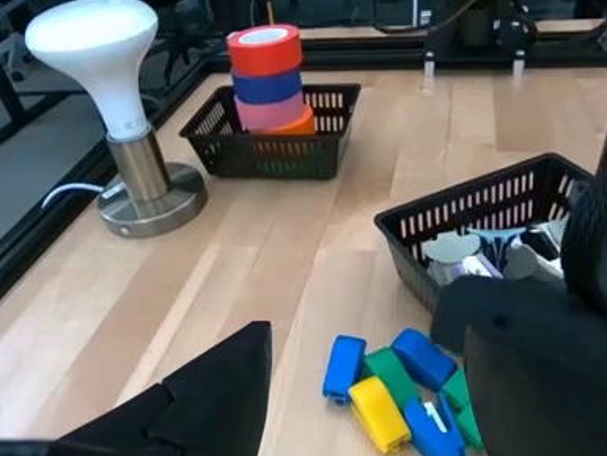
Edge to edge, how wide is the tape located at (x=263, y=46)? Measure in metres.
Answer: 0.060
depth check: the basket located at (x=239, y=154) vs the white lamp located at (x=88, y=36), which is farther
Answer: basket
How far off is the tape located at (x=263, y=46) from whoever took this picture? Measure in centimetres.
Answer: 42.1
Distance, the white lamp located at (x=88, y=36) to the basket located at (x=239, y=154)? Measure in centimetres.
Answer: 16.2
